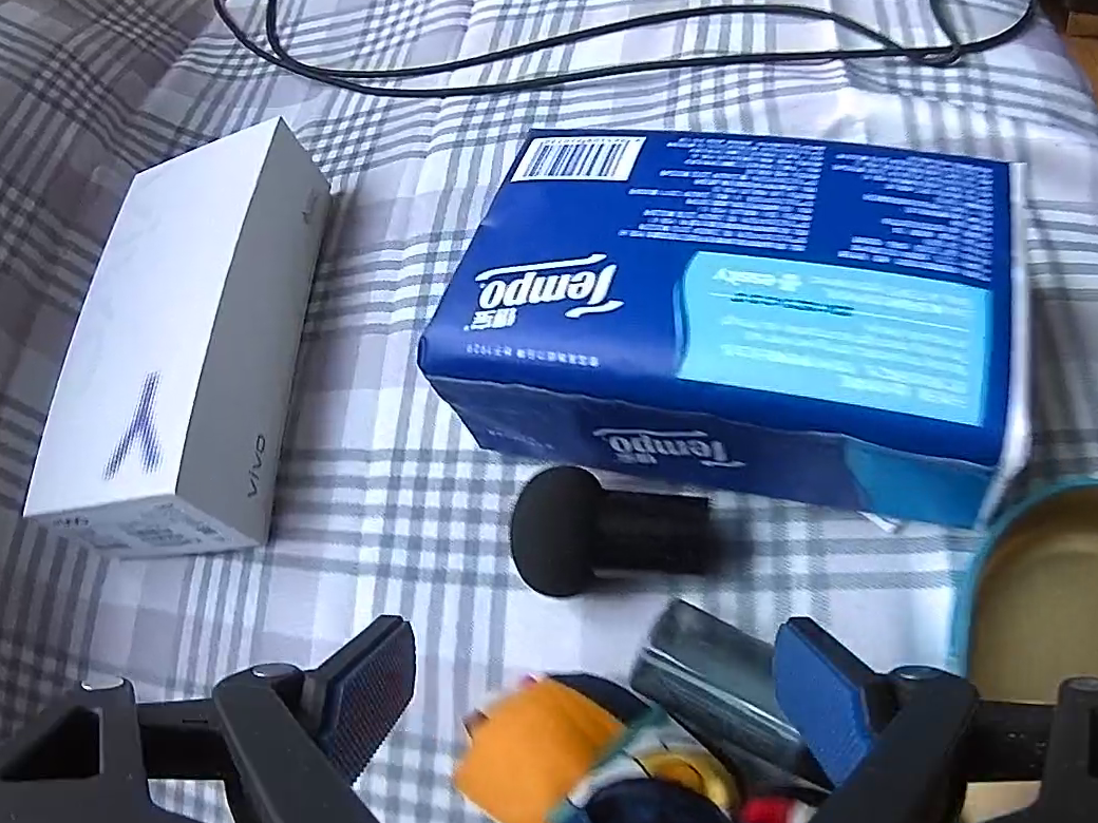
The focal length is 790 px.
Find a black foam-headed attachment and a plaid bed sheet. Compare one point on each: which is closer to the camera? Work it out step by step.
Black foam-headed attachment: at (589, 542), depth ≈ 21.2 cm
Plaid bed sheet: at (484, 110), depth ≈ 33.9 cm
Comparison: 21.2 < 33.9
Closer to the camera: black foam-headed attachment
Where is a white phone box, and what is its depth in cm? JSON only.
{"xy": [177, 352], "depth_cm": 25.5}
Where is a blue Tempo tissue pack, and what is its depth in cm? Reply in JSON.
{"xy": [726, 310], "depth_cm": 18.9}
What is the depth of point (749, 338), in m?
0.18
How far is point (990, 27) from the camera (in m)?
0.29
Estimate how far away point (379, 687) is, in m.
0.11
